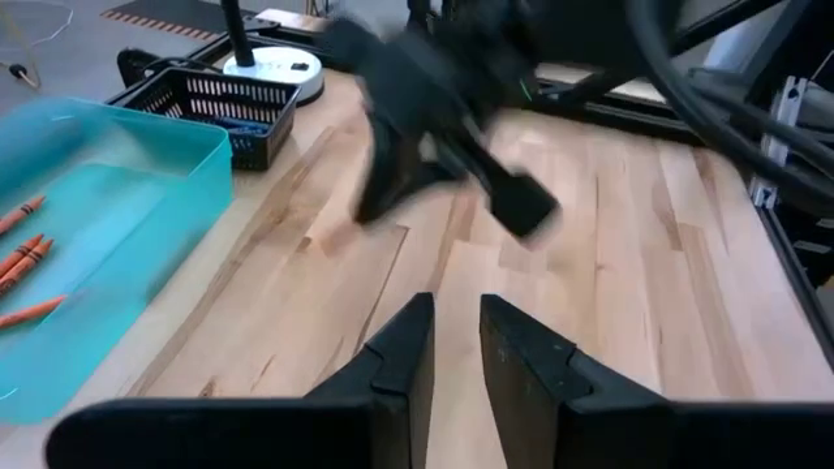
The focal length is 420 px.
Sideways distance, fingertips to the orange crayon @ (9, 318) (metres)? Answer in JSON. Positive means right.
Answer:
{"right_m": -0.298}
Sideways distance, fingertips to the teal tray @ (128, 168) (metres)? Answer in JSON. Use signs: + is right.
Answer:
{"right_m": -0.305}
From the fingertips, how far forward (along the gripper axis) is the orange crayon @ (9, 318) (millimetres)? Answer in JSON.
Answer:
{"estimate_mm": 158}
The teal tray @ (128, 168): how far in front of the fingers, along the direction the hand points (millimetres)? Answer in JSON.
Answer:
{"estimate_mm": 321}
